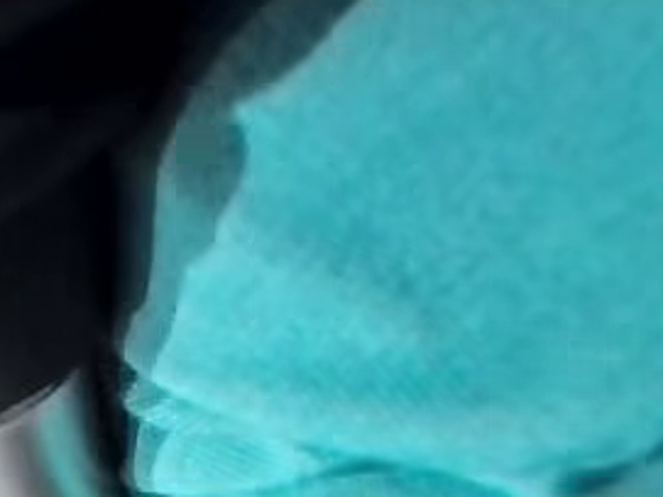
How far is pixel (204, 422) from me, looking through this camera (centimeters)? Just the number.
7.3

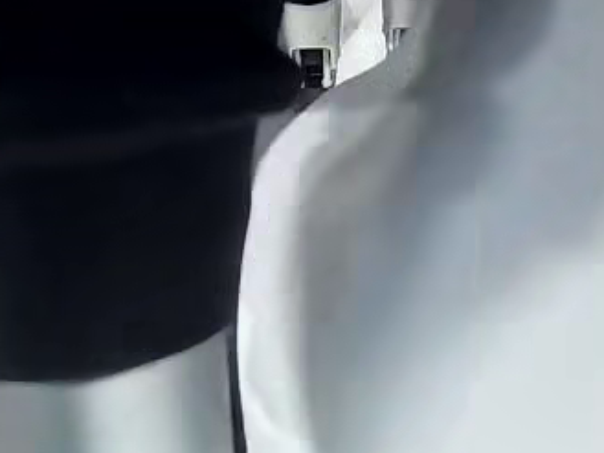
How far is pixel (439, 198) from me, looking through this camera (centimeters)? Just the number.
11.3

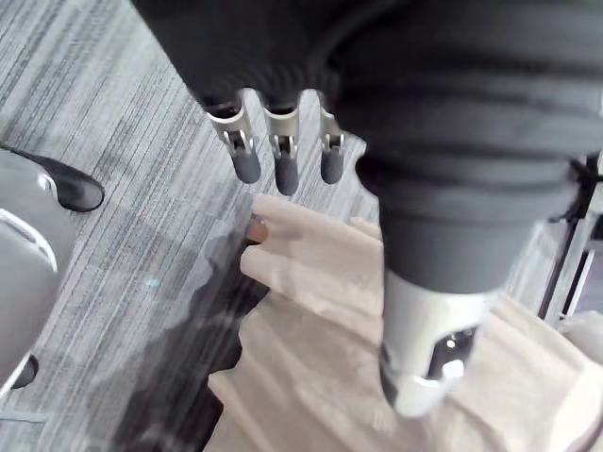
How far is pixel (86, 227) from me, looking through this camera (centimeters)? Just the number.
50.2

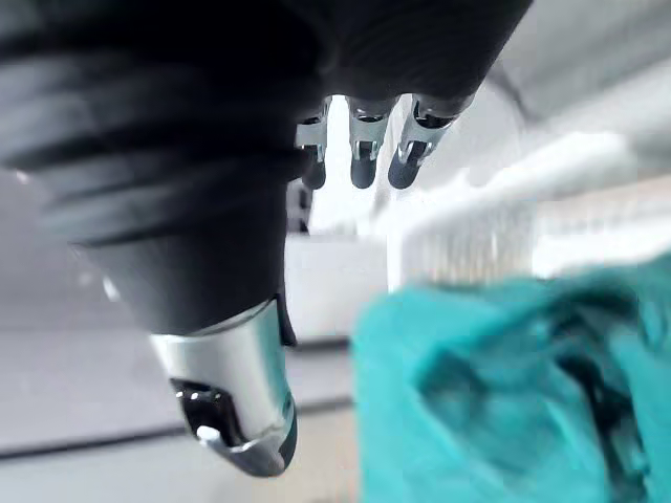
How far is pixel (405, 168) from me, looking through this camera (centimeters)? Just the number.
17.2

